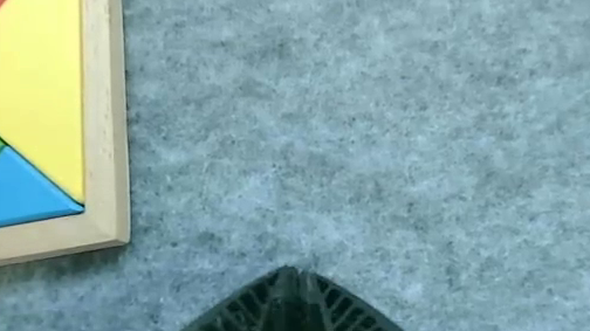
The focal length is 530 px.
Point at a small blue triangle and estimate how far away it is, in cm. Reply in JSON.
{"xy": [11, 194], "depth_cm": 15.3}
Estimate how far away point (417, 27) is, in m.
0.157
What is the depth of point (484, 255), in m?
0.140
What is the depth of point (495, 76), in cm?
15.1
